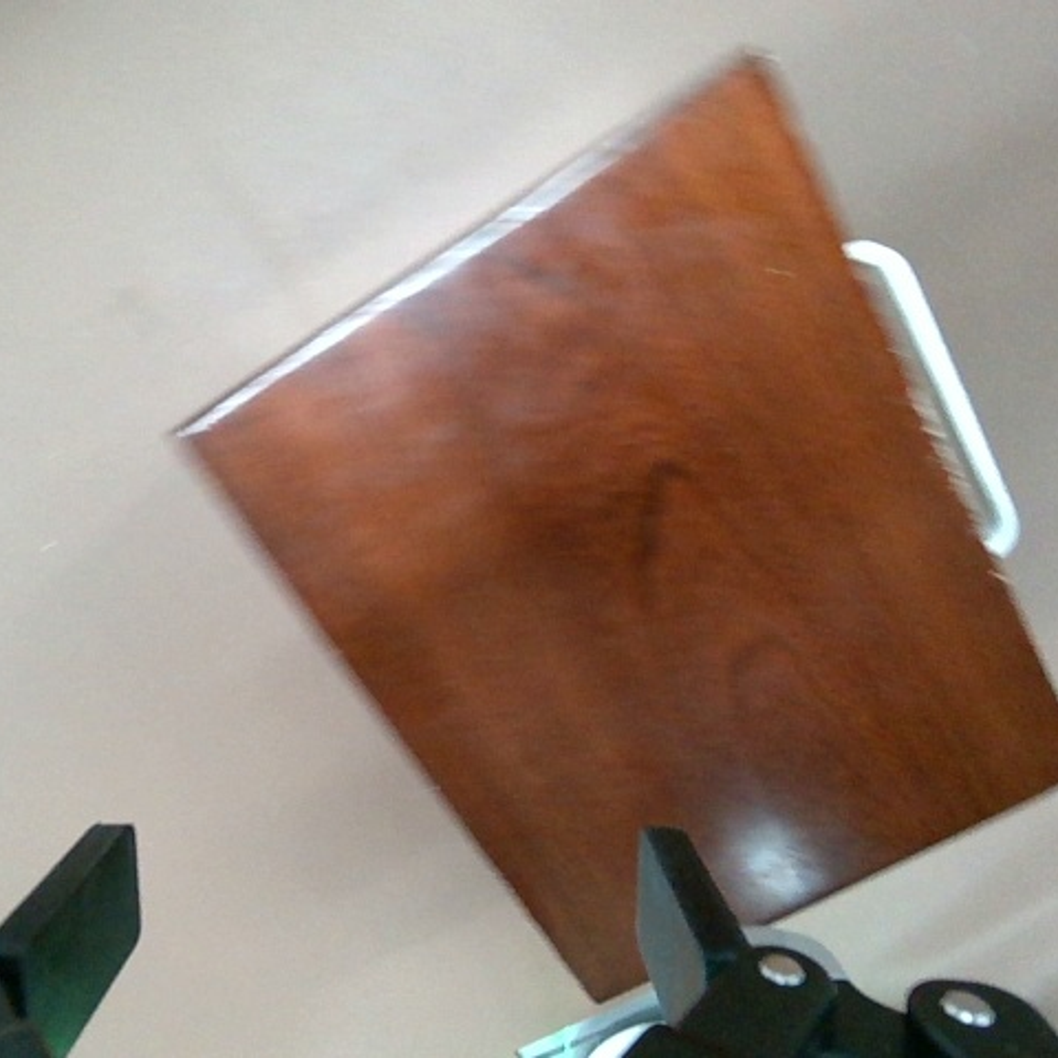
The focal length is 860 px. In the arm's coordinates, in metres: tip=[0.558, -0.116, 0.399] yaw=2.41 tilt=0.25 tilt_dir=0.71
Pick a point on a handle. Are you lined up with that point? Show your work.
Handle: at (904, 298)
Going straight down, the gripper lands at: (432, 534)
Offset right in the picture ≈ 0.208 m
Offset up in the picture ≈ 0.087 m
Picture right, in the arm's axes = (cos(yaw), sin(yaw)) = (cos(2.41), sin(2.41)) = (-0.744, 0.668)
Picture up, in the arm's axes = (-sin(yaw), cos(yaw)) = (-0.668, -0.744)
Move = offset right · picture right + offset up · picture up = 0.208 · (-0.744, 0.668) + 0.087 · (-0.668, -0.744) = (-0.213, 0.074) m
New position = tip + move = (0.558, -0.116) + (-0.213, 0.074) = (0.345, -0.042) m
Length of the move = √((-0.213)² + 0.074²) = 0.225 m
Lined up (within 0.02 m)? 0.225 ≥ 0.02, so no
